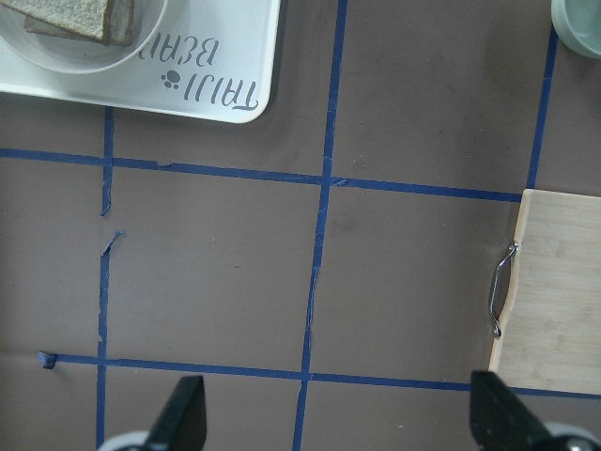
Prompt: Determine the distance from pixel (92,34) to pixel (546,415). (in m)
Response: 0.677

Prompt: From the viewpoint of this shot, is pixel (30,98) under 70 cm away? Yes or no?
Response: yes

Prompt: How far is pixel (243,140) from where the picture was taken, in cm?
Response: 48.4

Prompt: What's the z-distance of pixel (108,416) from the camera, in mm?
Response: 532

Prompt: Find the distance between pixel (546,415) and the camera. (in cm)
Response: 54.2

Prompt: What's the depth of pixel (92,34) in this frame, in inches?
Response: 16.8

